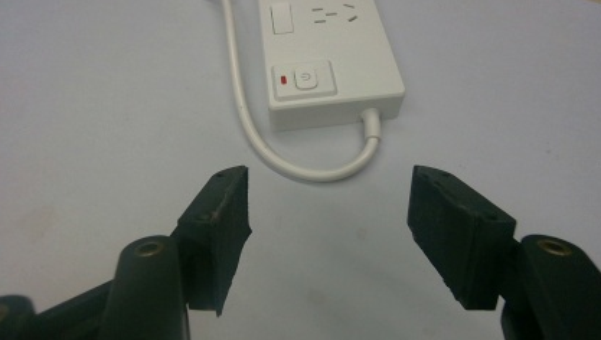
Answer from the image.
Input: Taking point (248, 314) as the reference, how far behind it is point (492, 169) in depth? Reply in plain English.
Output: Seen from the camera, point (492, 169) lies further off than point (248, 314) by about 35 mm.
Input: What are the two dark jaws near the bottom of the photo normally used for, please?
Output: Gripping objects
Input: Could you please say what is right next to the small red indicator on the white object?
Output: A white switch with a power symbol is next to the red indicator.
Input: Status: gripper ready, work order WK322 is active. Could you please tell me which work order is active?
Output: WK322
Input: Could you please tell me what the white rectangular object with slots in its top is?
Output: A power strip
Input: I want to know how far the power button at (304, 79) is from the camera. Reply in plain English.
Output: Seen from the camera, the power button at (304, 79) lies at a depth of 193 mm.
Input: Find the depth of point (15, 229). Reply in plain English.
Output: The z-distance from the camera to point (15, 229) is 180 mm.
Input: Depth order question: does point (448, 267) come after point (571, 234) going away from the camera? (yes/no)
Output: no
